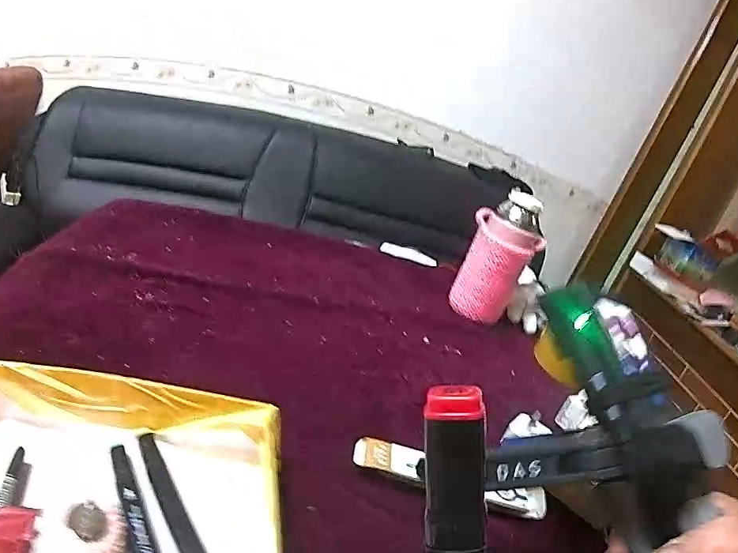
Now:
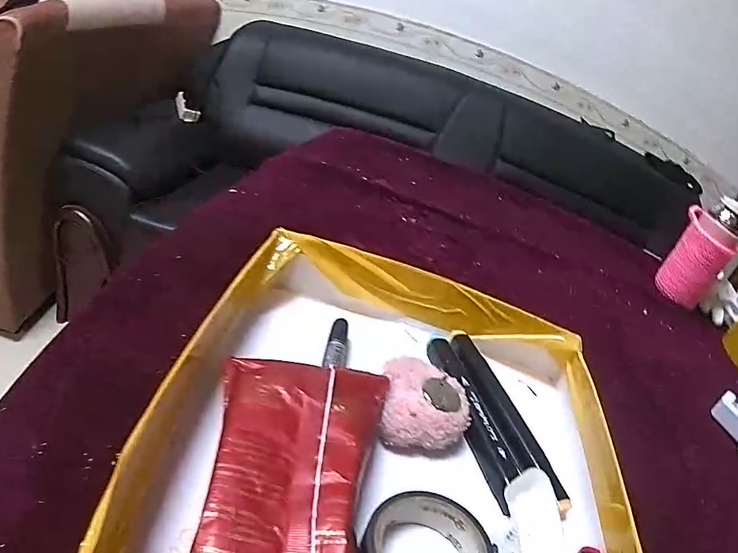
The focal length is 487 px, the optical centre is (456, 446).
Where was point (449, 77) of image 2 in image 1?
[259, 120]
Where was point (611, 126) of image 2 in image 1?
[431, 143]
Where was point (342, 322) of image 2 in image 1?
[20, 452]
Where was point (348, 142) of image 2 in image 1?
[113, 216]
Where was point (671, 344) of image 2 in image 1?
[456, 371]
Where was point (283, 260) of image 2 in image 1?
out of view
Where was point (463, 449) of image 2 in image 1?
out of view
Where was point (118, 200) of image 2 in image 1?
out of view
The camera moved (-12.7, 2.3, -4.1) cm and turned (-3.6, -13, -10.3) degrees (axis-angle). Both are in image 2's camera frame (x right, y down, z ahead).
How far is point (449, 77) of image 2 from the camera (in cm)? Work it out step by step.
Same point in image 1: (259, 120)
Lens distortion: too large to triangulate
Depth ≈ 122.6 cm
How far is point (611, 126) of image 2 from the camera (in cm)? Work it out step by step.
Same point in image 1: (431, 143)
Lens distortion: too large to triangulate
Depth ≈ 146.8 cm
